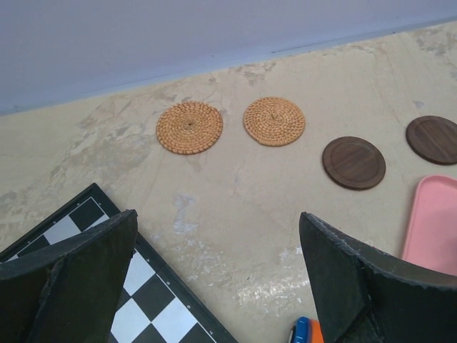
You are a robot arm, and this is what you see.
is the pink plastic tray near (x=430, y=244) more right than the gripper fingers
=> Yes
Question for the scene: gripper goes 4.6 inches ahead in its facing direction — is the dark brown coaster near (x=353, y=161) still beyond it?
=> Yes
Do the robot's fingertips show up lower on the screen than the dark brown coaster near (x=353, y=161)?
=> Yes
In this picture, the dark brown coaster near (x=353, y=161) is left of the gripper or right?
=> right
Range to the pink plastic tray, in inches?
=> 13.6
